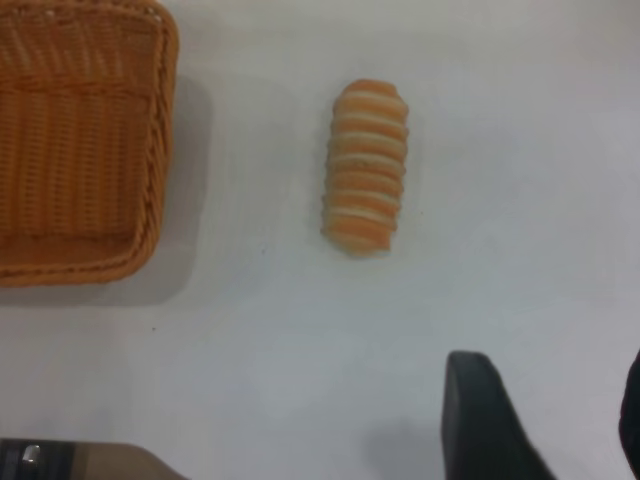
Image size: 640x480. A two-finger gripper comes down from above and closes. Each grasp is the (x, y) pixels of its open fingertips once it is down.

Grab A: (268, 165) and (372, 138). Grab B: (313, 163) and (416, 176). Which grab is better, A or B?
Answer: B

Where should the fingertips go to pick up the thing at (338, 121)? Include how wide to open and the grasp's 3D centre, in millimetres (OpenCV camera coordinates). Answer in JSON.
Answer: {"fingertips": [[313, 166], [417, 175]], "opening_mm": 85, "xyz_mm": [41, -60, 494]}

